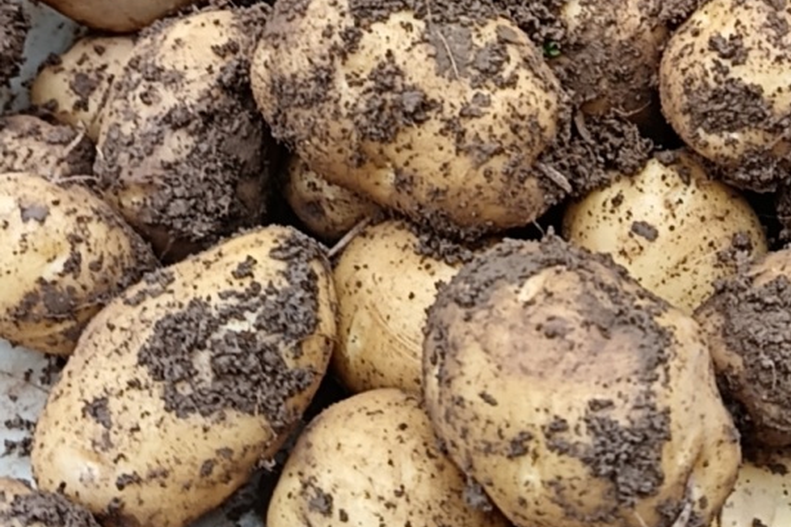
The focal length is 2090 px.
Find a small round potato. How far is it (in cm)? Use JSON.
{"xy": [576, 397], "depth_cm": 46.8}
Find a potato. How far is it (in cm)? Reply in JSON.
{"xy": [188, 383], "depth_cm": 51.5}
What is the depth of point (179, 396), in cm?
51.4
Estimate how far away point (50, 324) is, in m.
0.55
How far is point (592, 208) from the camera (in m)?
0.56
